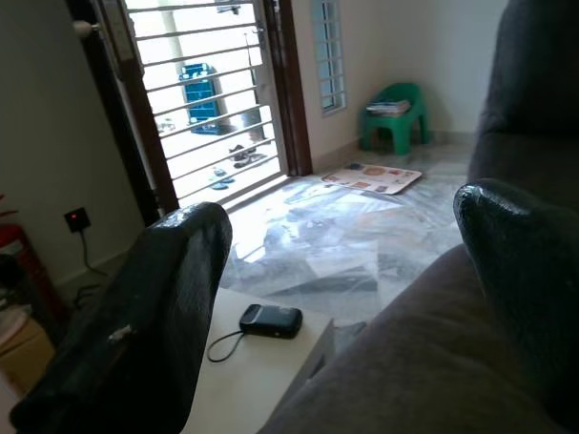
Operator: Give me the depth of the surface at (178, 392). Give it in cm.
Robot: 6.9 cm from the camera.
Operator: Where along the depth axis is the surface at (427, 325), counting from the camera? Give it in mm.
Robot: 433 mm, roughly.
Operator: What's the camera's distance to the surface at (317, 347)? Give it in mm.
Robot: It's roughly 750 mm from the lens.
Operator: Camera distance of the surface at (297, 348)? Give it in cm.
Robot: The depth is 74.3 cm.
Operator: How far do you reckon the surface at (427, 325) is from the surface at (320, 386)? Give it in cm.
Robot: I get 14.3 cm.
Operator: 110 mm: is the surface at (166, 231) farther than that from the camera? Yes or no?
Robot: No
